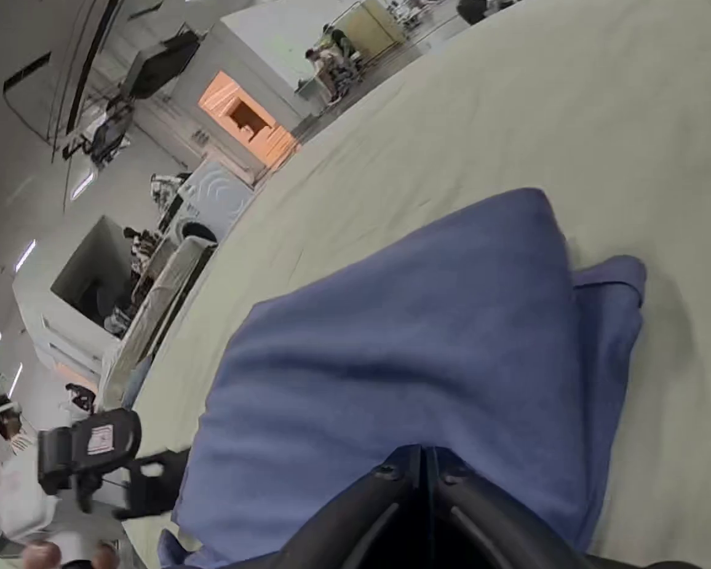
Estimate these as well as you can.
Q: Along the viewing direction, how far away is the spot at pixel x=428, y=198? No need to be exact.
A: The camera is 10 in from the spot at pixel x=428, y=198.
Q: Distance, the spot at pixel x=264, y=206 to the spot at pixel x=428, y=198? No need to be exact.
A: The distance is about 27 in.
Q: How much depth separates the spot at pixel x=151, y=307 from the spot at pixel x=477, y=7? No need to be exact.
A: That's about 34 in.
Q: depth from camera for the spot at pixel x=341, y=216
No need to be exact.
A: The spot at pixel x=341, y=216 sits about 15 in away.
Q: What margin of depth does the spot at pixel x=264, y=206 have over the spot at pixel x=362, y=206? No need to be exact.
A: Estimated 21 in.
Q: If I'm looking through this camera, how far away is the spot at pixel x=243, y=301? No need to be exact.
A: Close to 19 in.
